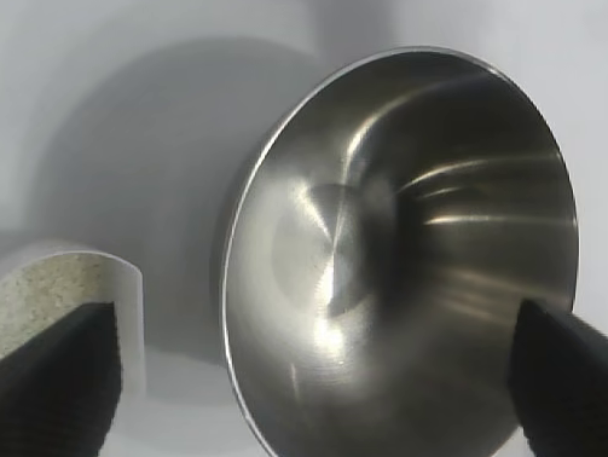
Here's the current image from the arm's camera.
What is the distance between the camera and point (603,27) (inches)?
19.9 in from the camera.
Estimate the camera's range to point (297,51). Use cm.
Close to 36.8 cm.
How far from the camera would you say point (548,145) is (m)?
I'd say 0.342 m.
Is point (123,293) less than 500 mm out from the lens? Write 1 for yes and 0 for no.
1
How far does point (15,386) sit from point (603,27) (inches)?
Looks like 21.2 in.
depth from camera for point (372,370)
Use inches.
Roughly 15.3 in.
